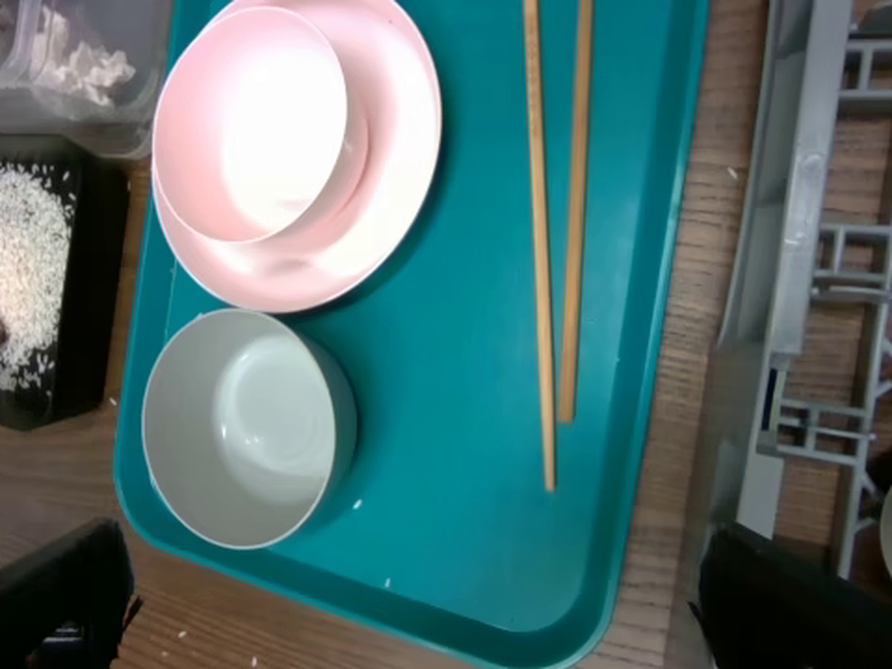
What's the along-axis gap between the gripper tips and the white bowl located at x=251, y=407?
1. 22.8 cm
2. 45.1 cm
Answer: 1.
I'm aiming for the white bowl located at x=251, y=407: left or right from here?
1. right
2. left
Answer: 2.
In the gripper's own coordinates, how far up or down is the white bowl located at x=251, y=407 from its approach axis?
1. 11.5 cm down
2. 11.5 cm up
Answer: 1.
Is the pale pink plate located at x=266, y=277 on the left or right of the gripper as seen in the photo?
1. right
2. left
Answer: 2.
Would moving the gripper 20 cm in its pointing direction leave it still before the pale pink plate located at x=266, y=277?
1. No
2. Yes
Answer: 2.
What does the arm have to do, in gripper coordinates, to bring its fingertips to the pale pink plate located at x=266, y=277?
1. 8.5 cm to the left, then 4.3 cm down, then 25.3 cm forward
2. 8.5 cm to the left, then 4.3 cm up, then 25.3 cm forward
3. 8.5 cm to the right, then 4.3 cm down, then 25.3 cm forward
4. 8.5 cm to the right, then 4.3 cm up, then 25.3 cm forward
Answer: 1.
